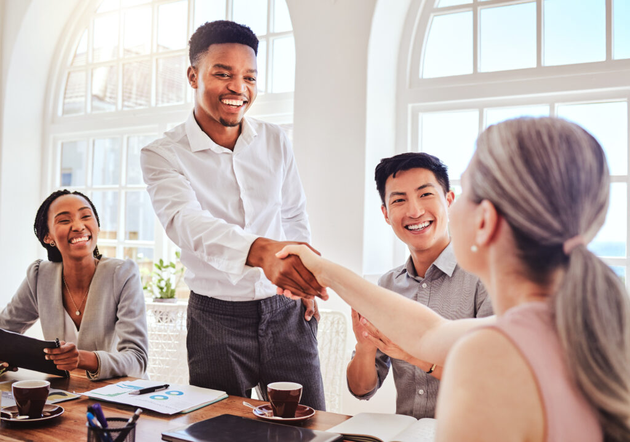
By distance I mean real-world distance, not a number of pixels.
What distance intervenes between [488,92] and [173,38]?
232 cm

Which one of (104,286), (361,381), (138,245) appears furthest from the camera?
(138,245)

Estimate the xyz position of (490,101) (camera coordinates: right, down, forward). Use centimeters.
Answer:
(93, -63, 299)

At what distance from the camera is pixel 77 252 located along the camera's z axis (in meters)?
2.28

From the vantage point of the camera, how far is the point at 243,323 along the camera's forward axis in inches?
71.1

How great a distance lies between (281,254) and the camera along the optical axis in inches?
59.7

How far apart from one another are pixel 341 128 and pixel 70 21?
281 centimetres

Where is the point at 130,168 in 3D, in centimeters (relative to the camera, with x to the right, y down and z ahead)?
(-142, -41, 435)

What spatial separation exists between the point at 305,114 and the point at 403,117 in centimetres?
56

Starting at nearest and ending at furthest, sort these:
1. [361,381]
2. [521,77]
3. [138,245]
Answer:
[361,381] < [521,77] < [138,245]

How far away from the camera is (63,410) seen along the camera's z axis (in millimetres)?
1413

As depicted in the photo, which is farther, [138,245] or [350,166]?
[138,245]

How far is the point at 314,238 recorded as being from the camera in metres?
3.07

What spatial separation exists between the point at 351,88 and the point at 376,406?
5.49 feet

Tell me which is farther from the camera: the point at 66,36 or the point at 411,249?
the point at 66,36

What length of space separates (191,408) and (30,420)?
0.37 metres

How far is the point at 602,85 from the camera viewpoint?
8.85 feet

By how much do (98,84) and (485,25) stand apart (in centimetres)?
301

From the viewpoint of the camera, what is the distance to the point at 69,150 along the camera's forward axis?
4.62 metres

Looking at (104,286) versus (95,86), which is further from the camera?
(95,86)

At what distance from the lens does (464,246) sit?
74 centimetres

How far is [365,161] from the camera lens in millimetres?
2941

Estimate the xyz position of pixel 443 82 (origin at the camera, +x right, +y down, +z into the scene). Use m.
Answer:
(0.71, -0.76, 3.10)
